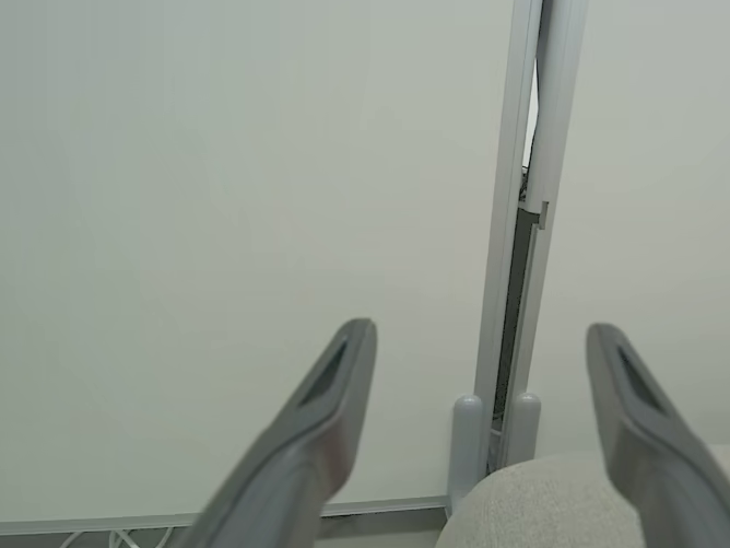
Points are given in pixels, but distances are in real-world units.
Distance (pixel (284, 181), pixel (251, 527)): 21.6 inches
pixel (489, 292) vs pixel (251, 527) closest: pixel (251, 527)
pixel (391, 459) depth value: 27.8 inches
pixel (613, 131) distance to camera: 22.4 inches
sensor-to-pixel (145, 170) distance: 23.4 inches
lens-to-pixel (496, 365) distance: 26.3 inches
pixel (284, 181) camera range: 23.5 inches
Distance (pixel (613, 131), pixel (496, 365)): 12.5 inches
